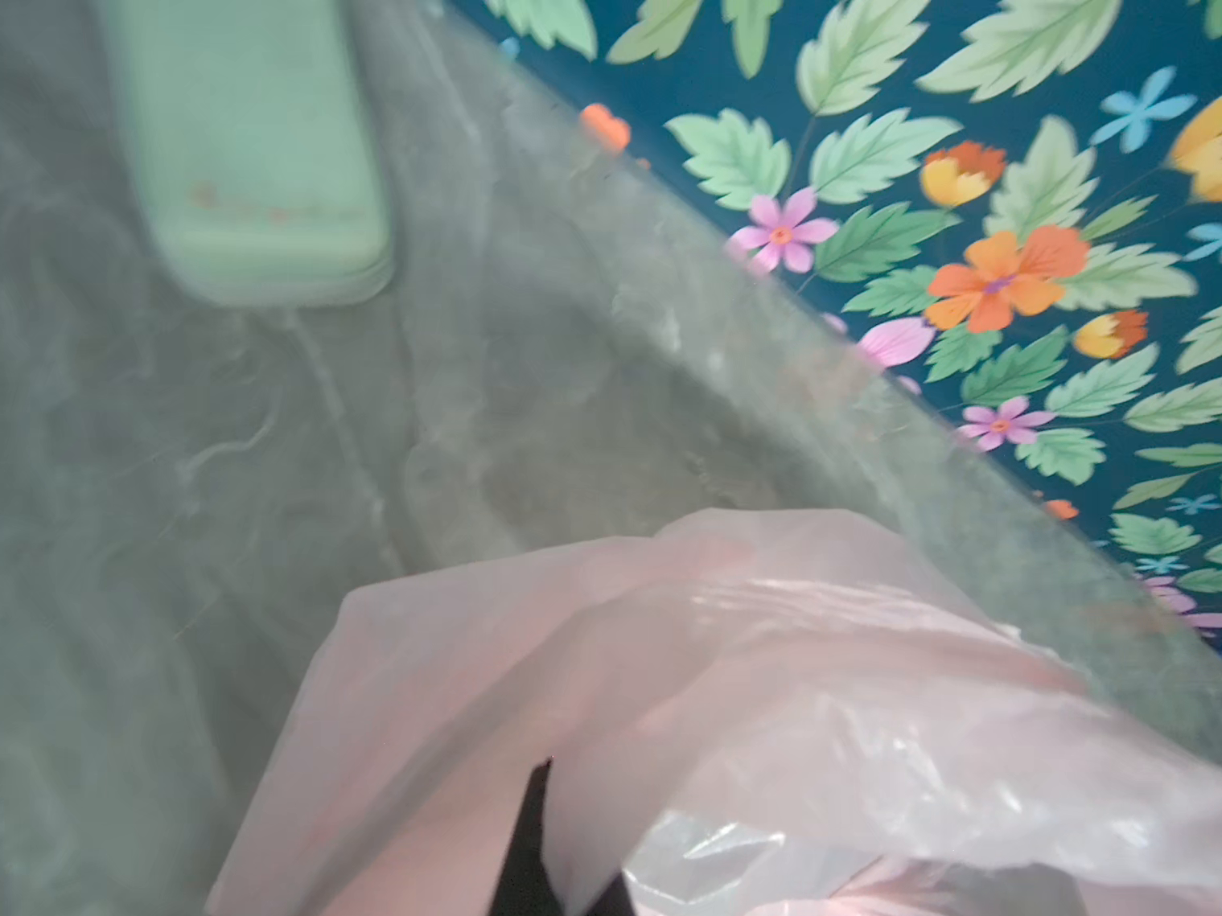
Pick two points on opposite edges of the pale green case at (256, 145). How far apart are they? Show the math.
True size ~ 7.5 cm
Opposite edges: (132, 168), (368, 126)
Apparent size = sqrt((368 - 132)**2 + (168 - 126)**2) = 240 px
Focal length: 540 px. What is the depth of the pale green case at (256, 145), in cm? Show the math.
Distance = focal length * true size / apparent size = 540 * 7.5 / 240 = 16.9 cm
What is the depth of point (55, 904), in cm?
14.3
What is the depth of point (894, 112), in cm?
28.8
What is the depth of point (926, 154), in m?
0.300
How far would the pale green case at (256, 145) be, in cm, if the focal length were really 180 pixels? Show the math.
Distance = focal length * true size / apparent size = 180 * 7.5 / 240 = 5.6 cm
